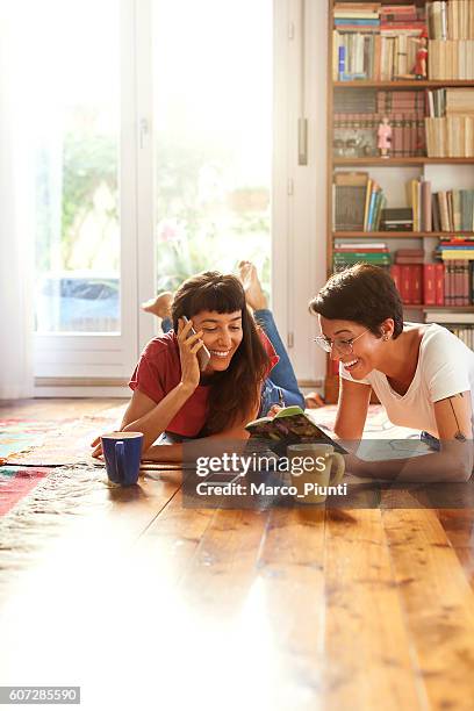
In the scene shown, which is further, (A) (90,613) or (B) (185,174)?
(B) (185,174)

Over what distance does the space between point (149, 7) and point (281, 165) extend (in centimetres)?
115

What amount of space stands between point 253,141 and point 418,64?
3.32ft

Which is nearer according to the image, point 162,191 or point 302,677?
point 302,677

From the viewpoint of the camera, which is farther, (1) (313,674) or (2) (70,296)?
(2) (70,296)

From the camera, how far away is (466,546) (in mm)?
1307

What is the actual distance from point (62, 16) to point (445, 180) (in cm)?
236

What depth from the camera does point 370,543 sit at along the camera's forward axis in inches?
52.4

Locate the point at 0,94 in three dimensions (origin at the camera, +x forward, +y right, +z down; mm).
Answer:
(5020, -1292, -1426)

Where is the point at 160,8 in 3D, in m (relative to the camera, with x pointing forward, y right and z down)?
(5.20, -0.43, -1.96)

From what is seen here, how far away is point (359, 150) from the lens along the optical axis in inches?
195

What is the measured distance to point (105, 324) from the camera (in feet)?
17.5

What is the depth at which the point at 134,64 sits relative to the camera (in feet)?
17.0

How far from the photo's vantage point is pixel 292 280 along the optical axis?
5.21 m

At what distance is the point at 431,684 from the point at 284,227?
4.43 metres

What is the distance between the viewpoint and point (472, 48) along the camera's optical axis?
477 cm

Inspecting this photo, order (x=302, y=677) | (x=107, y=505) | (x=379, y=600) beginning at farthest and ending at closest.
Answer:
(x=107, y=505)
(x=379, y=600)
(x=302, y=677)

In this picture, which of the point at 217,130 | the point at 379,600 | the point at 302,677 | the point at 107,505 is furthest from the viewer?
the point at 217,130

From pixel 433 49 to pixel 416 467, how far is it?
3643 mm

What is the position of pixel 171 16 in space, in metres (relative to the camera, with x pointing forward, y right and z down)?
(5.21, -0.37, -1.92)

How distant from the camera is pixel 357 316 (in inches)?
75.5

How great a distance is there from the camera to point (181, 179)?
529 cm

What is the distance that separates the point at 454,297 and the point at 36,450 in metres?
2.55
